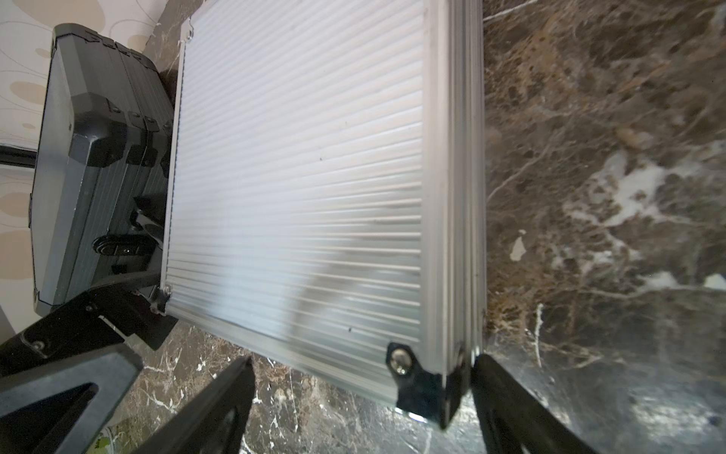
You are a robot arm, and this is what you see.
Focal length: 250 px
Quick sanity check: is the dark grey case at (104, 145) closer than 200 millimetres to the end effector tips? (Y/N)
N
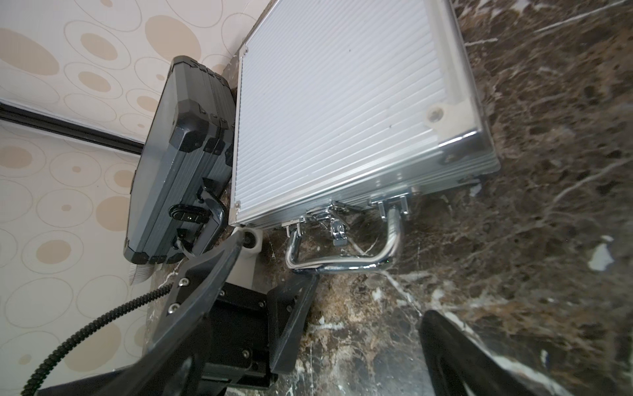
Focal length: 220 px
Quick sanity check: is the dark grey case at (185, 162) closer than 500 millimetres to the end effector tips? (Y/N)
Y
